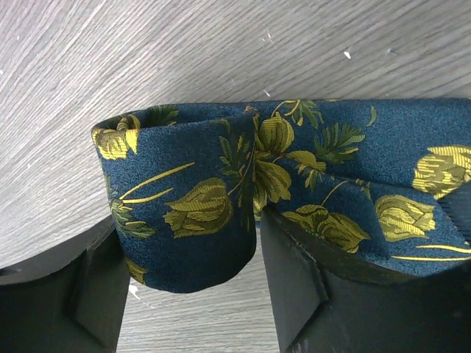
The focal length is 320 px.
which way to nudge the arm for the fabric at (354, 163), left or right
right

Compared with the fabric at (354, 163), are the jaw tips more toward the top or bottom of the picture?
bottom

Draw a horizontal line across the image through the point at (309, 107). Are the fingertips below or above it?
below

